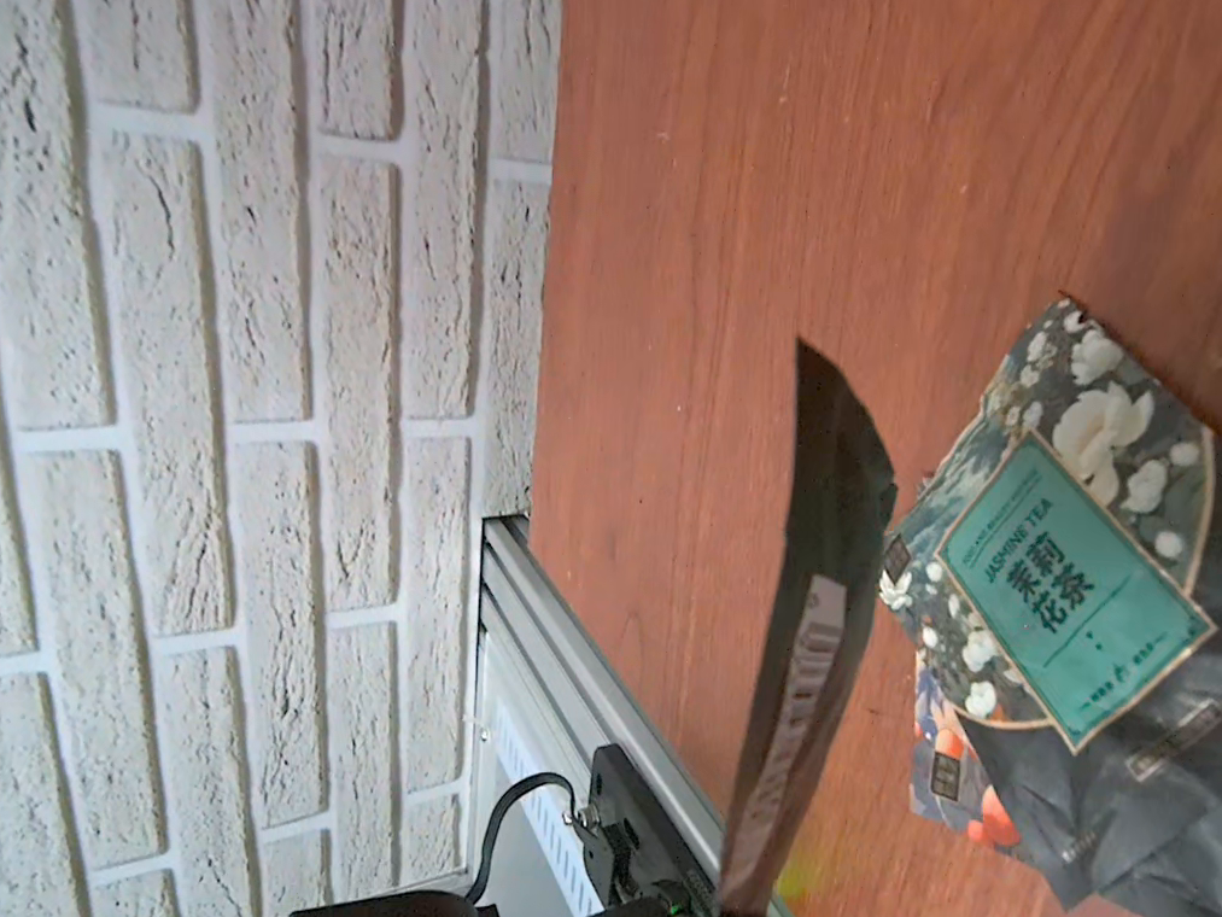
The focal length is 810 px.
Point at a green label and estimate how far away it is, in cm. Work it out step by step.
Pixel: (1092, 619)
Edges: (973, 501), (1146, 689)
Apparent size = √((1146 - 973)² + (689 - 501)²) = 255 px
Physical size ≈ 5.0 cm
Distance = focal length · physical size / apparent size = 810 · 5.0 / 255 = 15.9 cm
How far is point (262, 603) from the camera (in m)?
0.502
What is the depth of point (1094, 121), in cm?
16.2
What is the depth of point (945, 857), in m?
0.210
